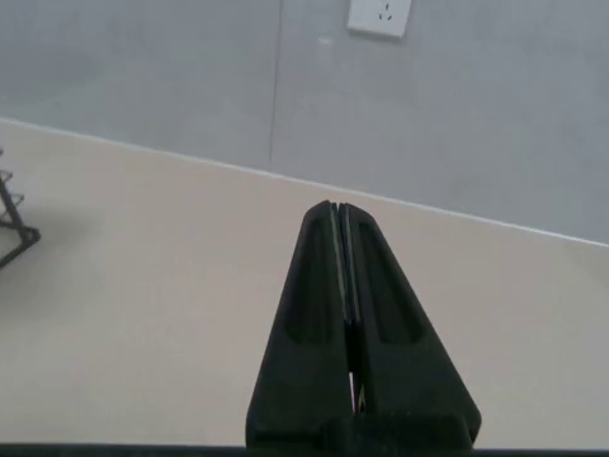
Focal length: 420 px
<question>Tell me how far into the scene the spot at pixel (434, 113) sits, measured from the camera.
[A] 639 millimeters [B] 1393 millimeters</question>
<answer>[A]</answer>
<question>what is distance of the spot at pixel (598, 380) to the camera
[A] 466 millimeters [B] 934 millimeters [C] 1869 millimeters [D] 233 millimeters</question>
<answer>[A]</answer>
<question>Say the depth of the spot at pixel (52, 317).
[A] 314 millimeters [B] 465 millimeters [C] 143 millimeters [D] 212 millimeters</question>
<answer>[B]</answer>
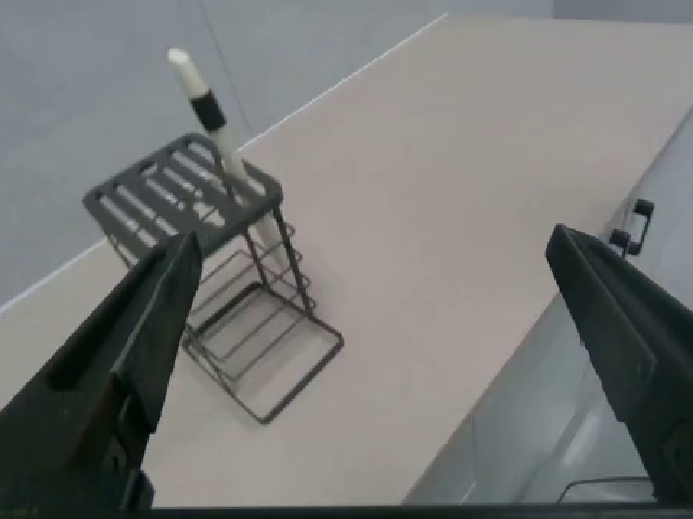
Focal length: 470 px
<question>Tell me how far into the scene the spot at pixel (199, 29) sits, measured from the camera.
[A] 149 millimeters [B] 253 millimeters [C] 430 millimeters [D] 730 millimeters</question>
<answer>[D]</answer>
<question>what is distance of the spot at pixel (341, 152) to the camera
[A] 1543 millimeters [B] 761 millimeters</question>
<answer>[B]</answer>
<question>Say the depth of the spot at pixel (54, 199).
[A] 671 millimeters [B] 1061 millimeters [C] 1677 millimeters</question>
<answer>[A]</answer>
